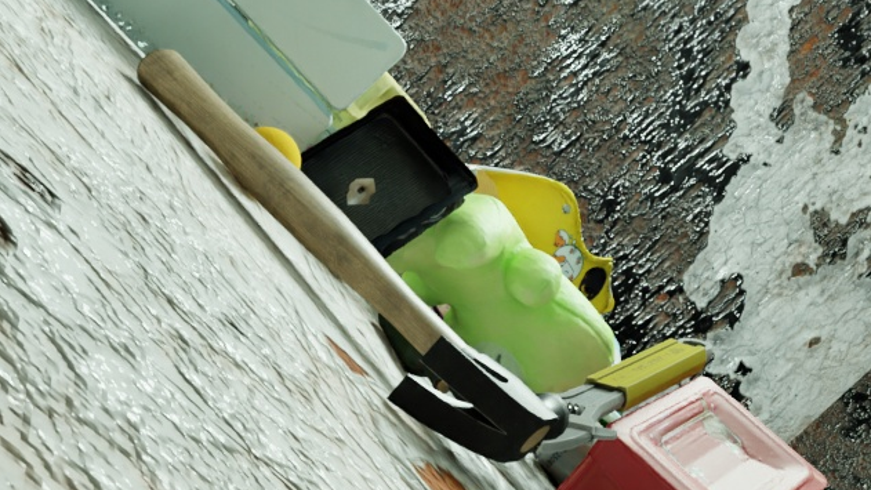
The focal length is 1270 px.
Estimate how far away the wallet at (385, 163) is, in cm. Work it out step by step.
Edge pixels: (343, 127), (432, 225)
True span across the line of sight ≈ 8.7 cm
Span in pixels = sqrt((432 - 343)^2 + (225 - 127)^2) = 132 px
Depth = focal length * true span / span in pixels = 1270 * 8.7 / 132 = 83.7 cm
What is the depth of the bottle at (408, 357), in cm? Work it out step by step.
Edge pixels: (378, 320), (447, 390)
True span across the line of sight ≈ 5.8 cm
Span in pixels = sqrt((447 - 378)^2 + (390 - 320)^2) = 98 px
Depth = focal length * true span / span in pixels = 1270 * 5.8 / 98 = 75.2 cm
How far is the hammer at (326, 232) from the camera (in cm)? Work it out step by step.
Edge pixels: (136, 69), (538, 446)
True span across the line of sight ≈ 29.4 cm
Span in pixels = sqrt((538 - 136)^2 + (446 - 69)^2) = 551 px
Depth = focal length * true span / span in pixels = 1270 * 29.4 / 551 = 67.8 cm
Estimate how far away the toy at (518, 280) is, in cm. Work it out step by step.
Edge pixels: (437, 223), (583, 382)
True span across the line of sight ≈ 15.7 cm
Span in pixels = sqrt((583 - 437)^2 + (382 - 223)^2) = 216 px
Depth = focal length * true span / span in pixels = 1270 * 15.7 / 216 = 92.3 cm
